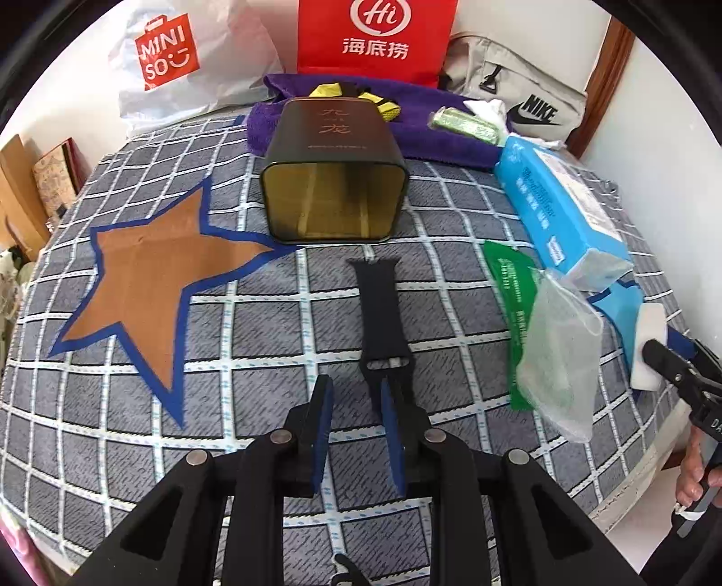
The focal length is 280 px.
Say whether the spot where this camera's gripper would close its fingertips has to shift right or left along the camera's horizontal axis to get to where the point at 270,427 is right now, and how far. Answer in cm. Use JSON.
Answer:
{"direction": "left", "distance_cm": 4.0}

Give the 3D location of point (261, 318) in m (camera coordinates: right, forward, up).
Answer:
(-0.051, 0.143, -0.003)

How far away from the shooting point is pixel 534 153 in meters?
0.194

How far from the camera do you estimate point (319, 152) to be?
12.6 cm

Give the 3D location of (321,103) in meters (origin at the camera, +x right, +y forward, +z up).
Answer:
(-0.027, 0.166, 0.161)

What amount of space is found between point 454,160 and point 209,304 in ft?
0.849

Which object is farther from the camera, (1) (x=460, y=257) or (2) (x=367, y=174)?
(1) (x=460, y=257)

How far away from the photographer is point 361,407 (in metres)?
0.127

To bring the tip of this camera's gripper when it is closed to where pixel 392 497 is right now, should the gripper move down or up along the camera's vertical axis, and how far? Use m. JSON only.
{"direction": "down", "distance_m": 0.051}

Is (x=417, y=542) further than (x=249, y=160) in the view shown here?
No

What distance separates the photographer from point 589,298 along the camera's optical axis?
0.615 feet

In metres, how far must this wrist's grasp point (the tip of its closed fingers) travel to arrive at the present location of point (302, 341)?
0.036

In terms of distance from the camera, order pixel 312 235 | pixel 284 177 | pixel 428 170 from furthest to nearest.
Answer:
pixel 428 170 → pixel 312 235 → pixel 284 177

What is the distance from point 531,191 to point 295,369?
0.799ft

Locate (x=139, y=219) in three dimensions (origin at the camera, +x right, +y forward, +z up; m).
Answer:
(-0.179, 0.167, 0.078)

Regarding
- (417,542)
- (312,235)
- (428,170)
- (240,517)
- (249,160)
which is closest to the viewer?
(240,517)

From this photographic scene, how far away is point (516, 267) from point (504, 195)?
11.4 cm

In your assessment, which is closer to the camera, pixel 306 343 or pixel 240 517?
pixel 240 517

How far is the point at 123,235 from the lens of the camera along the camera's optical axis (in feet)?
0.518

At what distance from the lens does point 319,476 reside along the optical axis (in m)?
0.068

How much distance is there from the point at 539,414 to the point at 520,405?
1.7cm

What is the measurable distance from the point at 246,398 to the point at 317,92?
1.097 feet

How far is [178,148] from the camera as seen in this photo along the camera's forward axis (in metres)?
0.225

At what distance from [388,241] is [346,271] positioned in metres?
0.040

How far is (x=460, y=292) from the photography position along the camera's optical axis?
170mm

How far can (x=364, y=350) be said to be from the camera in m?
0.141

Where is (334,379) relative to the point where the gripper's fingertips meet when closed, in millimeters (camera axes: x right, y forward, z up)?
(-11, 1, 3)
